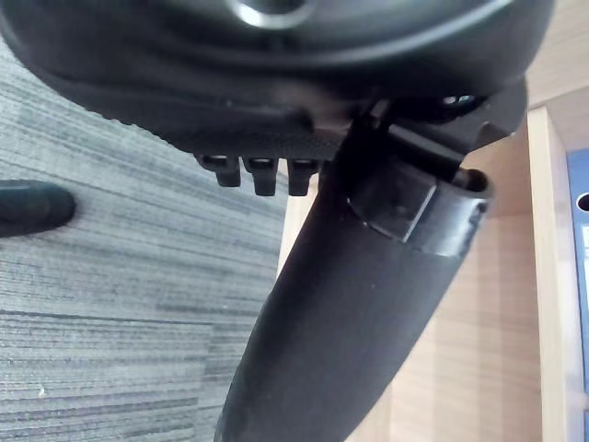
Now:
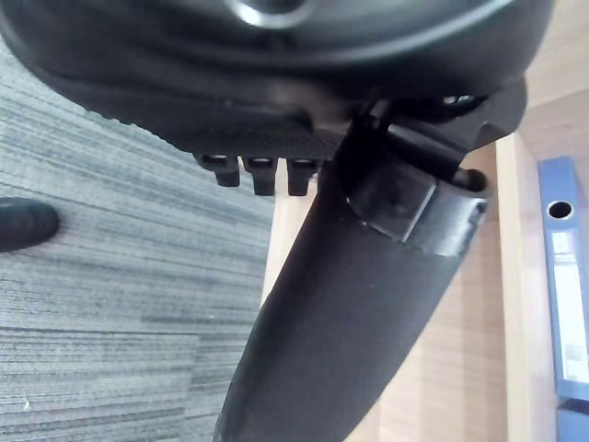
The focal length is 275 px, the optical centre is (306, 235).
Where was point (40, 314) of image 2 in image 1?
[55, 299]
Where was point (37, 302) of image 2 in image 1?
[52, 287]
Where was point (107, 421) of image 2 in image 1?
[121, 409]
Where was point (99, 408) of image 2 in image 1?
[114, 396]
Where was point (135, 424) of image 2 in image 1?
[149, 414]
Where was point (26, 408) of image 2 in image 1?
[41, 394]
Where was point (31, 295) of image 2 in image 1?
[47, 280]
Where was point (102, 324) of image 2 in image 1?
[117, 311]
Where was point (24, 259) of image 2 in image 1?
[40, 243]
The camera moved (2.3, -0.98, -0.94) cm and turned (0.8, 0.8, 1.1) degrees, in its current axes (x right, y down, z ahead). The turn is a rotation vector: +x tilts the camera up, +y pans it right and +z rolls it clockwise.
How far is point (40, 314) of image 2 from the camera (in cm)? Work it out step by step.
Same point in image 1: (55, 299)
Lens distortion: small
Without the rotation = (55, 299) rotated by (-0.8, -0.8, -1.1) degrees = (48, 309)
Shift in x = 48 - 40 = 8 px, too small to triangulate
Depth: about 38.6 cm
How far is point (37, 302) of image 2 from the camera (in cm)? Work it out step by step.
Same point in image 1: (52, 287)
Lens distortion: small
Without the rotation = (52, 287) rotated by (-0.8, -0.8, -1.1) degrees = (45, 297)
Shift in x = 45 - 37 = 8 px, too small to triangulate
Depth: about 38.5 cm
